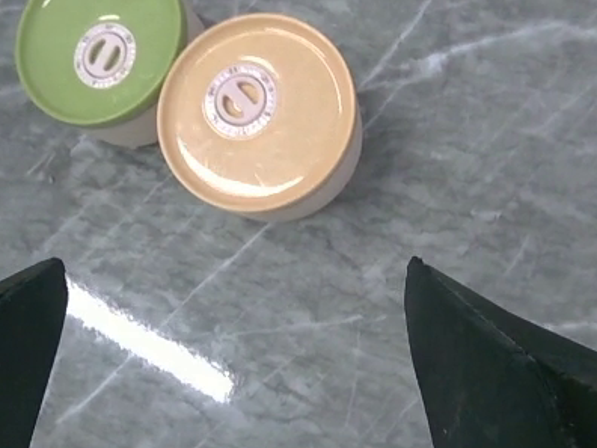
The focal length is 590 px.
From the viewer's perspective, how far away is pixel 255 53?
1.101ft

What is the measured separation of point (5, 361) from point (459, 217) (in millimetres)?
306

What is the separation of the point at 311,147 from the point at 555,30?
0.18 metres

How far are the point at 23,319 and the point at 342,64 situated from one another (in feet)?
0.80

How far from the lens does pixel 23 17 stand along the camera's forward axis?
0.36 meters

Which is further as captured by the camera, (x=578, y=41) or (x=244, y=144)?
(x=578, y=41)

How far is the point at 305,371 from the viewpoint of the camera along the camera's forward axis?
0.38 m

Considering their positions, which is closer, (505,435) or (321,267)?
(505,435)

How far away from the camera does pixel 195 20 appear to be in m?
0.37

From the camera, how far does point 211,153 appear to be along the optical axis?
332mm

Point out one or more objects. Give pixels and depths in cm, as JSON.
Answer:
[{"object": "lunch box", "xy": [257, 115], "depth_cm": 33.1}]

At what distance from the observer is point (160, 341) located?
0.40 m

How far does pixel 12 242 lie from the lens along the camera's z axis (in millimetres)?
430

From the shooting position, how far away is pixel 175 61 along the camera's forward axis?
0.34 metres

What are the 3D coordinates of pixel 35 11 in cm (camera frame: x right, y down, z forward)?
(-17.0, -13.7, 36.5)

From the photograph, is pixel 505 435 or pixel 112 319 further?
pixel 112 319

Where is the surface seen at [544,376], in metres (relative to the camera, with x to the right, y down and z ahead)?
(0.033, 0.020, 0.082)

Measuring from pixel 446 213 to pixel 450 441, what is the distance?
0.27 meters
